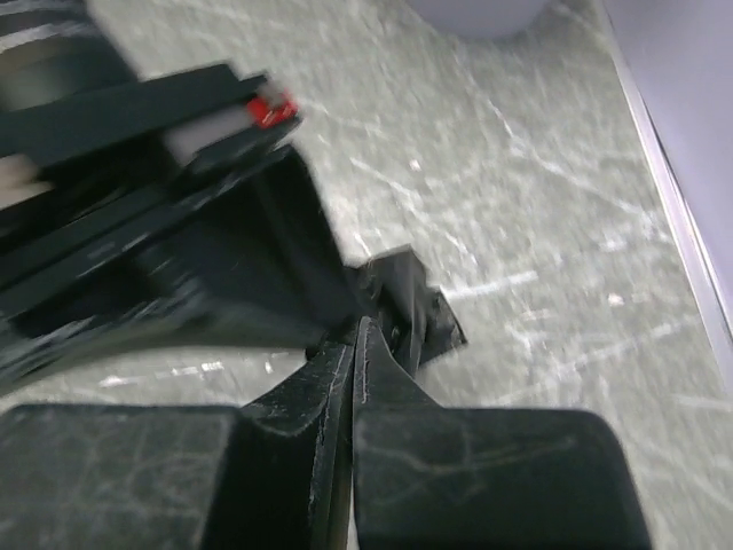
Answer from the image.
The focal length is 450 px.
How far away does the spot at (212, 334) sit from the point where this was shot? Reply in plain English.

Relative to the camera, the spot at (212, 334) sits at a depth of 120 mm.

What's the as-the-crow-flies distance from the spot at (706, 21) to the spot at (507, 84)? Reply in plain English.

The Euclidean distance from the spot at (706, 21) to the spot at (507, 84) measures 199 mm.

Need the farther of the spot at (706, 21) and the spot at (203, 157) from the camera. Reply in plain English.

As for the spot at (706, 21) and the spot at (203, 157), the farther away is the spot at (706, 21).

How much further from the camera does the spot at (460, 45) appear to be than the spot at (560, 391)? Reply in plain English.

How much farther the spot at (460, 45) is than the spot at (560, 391) from the camera: 94 mm.

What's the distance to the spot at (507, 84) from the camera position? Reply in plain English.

The image puts the spot at (507, 84) at a depth of 526 mm.

